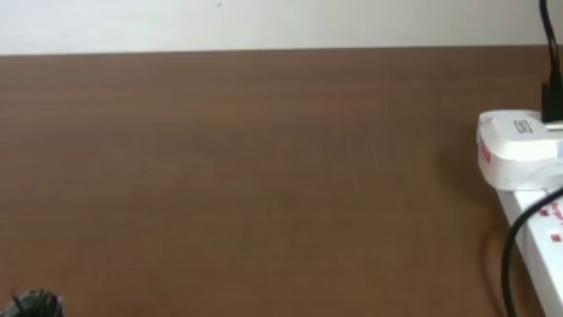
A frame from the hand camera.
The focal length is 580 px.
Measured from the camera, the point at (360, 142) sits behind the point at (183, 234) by 7.8 centimeters.
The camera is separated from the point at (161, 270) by 35.5 centimeters.
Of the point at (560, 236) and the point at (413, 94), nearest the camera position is the point at (560, 236).
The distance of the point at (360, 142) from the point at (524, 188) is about 14.6 centimeters.
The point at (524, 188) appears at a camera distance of 34.5 centimeters.
